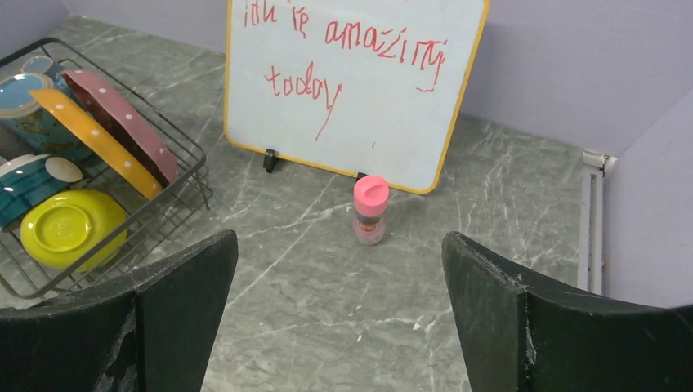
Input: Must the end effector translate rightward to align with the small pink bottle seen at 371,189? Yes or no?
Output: yes
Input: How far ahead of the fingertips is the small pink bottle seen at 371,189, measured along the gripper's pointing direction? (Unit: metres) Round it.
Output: 0.19 m
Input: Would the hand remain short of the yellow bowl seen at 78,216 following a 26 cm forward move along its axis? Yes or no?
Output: no
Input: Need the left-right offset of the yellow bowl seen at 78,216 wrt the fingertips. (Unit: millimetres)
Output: left by 337 mm
